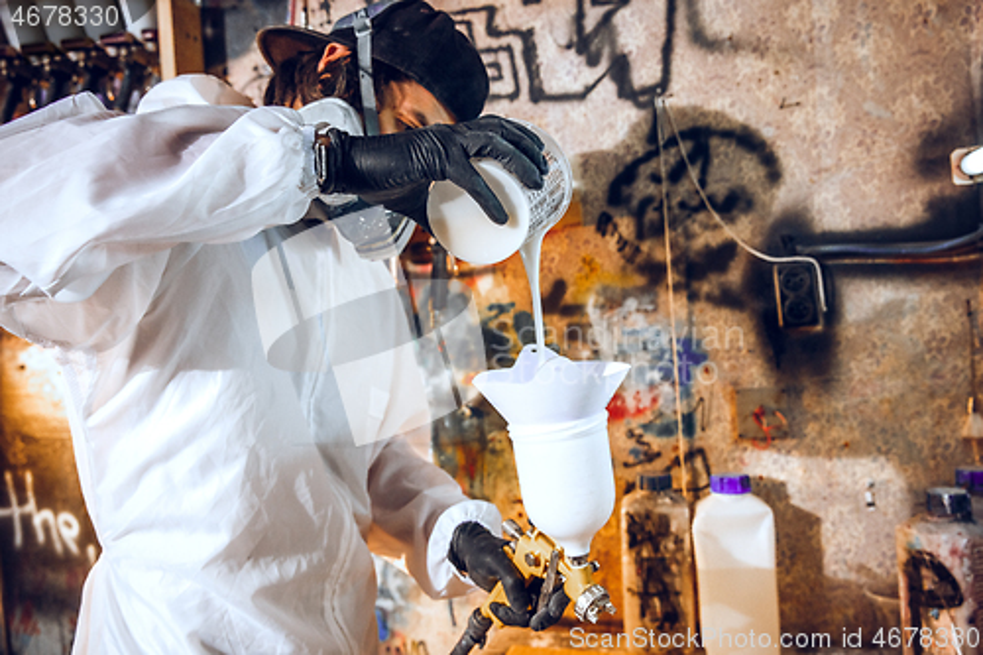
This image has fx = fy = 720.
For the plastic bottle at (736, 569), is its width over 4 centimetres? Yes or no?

Yes

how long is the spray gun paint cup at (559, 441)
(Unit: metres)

0.161 metres

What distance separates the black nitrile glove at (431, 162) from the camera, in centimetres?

53.5 centimetres

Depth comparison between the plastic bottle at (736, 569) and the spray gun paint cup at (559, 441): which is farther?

The plastic bottle

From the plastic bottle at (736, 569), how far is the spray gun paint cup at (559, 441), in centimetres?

44.1 centimetres

